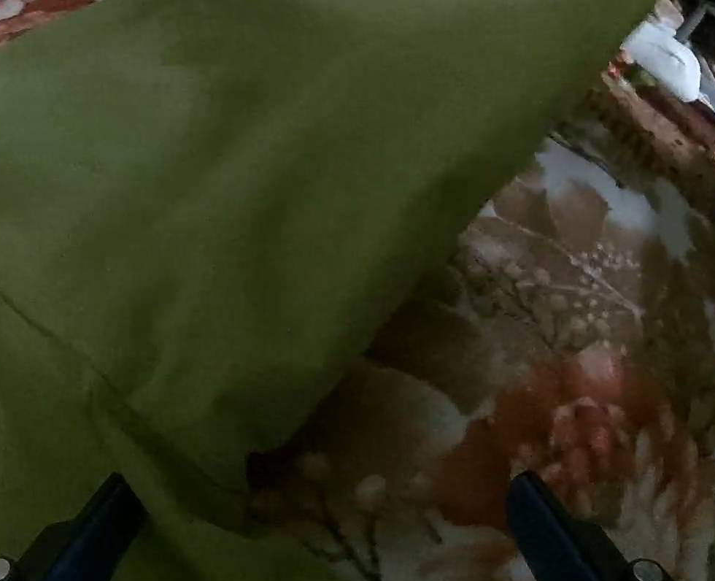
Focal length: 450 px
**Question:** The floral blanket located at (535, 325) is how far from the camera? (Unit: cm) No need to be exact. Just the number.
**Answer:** 18

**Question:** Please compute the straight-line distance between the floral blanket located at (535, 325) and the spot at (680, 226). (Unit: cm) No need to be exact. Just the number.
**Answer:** 24

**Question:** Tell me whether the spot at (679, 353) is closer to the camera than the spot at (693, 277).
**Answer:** Yes

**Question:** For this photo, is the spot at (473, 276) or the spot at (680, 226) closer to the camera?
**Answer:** spot at (473, 276)

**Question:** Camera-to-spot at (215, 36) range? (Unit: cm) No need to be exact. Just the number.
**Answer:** 18

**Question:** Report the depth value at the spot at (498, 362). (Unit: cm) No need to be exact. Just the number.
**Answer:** 17

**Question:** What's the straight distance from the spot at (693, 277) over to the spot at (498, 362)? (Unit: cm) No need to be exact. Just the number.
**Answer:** 22

